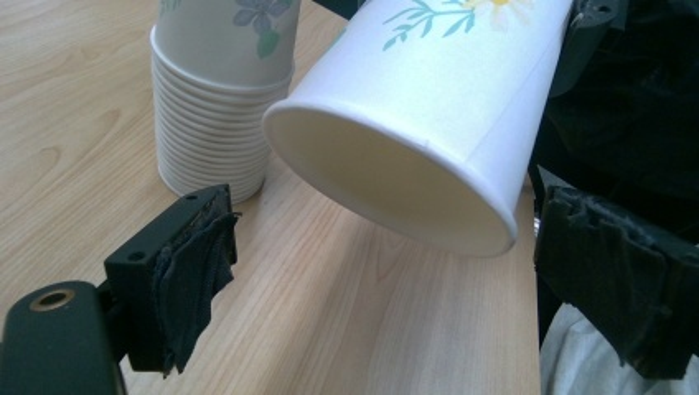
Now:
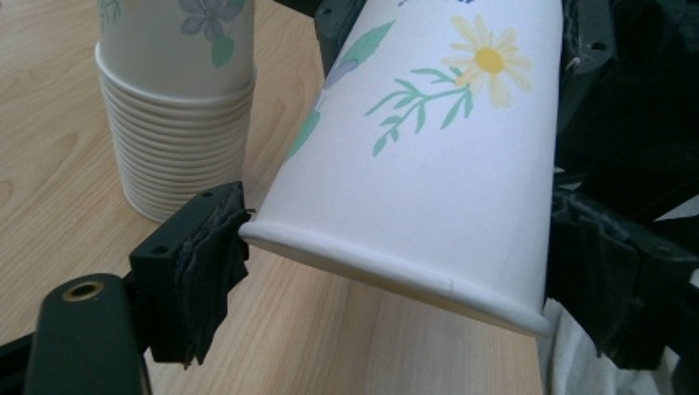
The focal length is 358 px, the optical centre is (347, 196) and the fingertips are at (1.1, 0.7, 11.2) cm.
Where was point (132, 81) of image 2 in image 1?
[181, 63]
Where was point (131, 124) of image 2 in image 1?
[173, 103]
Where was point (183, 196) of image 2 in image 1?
[212, 177]
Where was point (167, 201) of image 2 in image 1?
[196, 180]
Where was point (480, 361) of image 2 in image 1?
[482, 367]
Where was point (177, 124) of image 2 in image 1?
[215, 107]
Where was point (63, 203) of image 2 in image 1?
[102, 173]
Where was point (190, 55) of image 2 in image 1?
[237, 44]
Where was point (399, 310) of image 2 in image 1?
[407, 308]
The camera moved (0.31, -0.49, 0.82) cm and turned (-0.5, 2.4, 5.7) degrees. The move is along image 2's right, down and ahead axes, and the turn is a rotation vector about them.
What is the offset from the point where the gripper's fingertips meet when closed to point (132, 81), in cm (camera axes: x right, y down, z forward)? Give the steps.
Same point in image 1: (181, 63)
Lens distortion: small
With the camera's turn undone = (181, 63) rotated by (0.5, -2.4, -5.7) degrees = (149, 75)
Shift in x = 149 - 132 = 17 px
Pixels from centre = 149 - 347 = -198 px
Depth = (focal length * move right - pixels from centre * move ahead) / shift = (358 * 0.31 - (-198) * 0.82) / 17 = (110.98 - (-162.36)) / 17 = 273.34 / 17 = 16.1 cm
Right of the camera = (x - centre x) * depth / focal length = (132 - 347) * 16.1 / 358 = -9.7 cm
Down from the camera = (y - centre y) * depth / focal length = (81 - 196) * 16.1 / 358 = -5.2 cm
Offset = (right, down, depth) - fingertips = (-9.7, -5.2, 16.1) - (1.1, 0.7, 11.2) = (-10.8, -5.9, 4.9) cm
Between the fingers? no
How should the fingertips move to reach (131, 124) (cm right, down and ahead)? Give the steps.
Same point in image 1: (173, 103)
Lens distortion: small, but the parallax is too slight for a reliable depth
Depth: about 16.9 cm
Right of the camera = (x - centre x) * depth / focal length = (131 - 347) * 16.9 / 358 = -10.2 cm
Down from the camera = (y - centre y) * depth / focal length = (124 - 196) * 16.9 / 358 = -3.4 cm
Offset = (right, down, depth) - fingertips = (-10.2, -3.4, 16.9) - (1.1, 0.7, 11.2) = (-11.3, -4.1, 5.7) cm
Between the fingers? no
